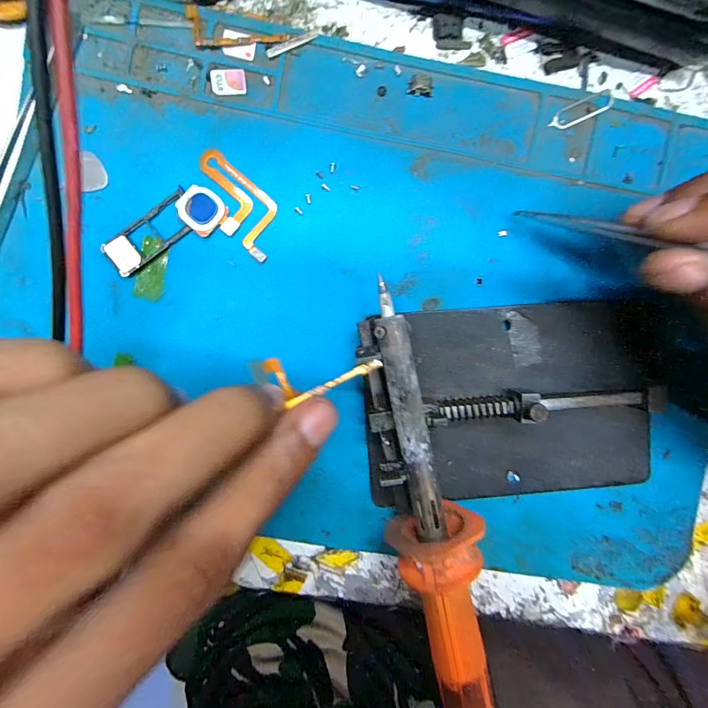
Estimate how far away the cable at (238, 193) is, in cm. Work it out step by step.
Opposite edges: (206, 150), (264, 262)
Actual span: about 4.8 cm
Span in the image = sqrt((264 - 206)^2 + (262 - 150)^2) = 126 px
Focal length: about 360 px
Distance from the camera = focal length * actual span / span in the image = 360 * 4.8 / 126 = 13.7 cm
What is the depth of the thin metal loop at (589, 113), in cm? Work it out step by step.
Opposite edges: (547, 125), (613, 96)
Actual span: about 2.9 cm
Span in the image = sqrt((613 - 547)^2 + (125 - 96)^2) = 72 px
Distance from the camera = focal length * actual span / span in the image = 360 * 2.9 / 72 = 14.5 cm
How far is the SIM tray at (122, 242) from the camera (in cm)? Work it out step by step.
Opposite edges: (102, 253), (184, 192)
Actual span: about 3.9 cm
Span in the image = sqrt((184 - 102)^2 + (253 - 192)^2) = 102 px
Distance from the camera = focal length * actual span / span in the image = 360 * 3.9 / 102 = 13.8 cm
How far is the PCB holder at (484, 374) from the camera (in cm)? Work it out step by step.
Opposite edges: (365, 405), (647, 405)
Actual span: about 11.0 cm
Span in the image = 647 - 365 = 282 px
Distance from the camera = focal length * actual span / span in the image = 360 * 11.0 / 282 = 14.0 cm
